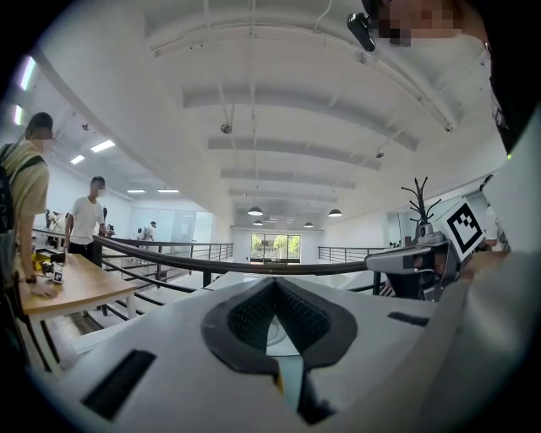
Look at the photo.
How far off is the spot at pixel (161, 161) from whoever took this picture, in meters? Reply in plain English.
That's 1.77 metres.
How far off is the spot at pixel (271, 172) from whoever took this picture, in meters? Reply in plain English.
That's 4.62 metres.
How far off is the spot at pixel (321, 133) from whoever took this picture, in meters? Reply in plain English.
That's 2.85 metres.
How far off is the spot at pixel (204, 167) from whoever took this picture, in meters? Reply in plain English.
That's 3.42 metres.
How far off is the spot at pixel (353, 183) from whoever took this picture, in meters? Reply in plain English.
That's 4.91 metres.
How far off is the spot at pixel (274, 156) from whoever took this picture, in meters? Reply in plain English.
That's 3.72 metres.
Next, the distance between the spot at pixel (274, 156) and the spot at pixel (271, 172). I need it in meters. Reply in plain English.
Best guess: 0.93 metres.
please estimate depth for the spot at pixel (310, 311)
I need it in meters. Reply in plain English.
0.06 metres or so.
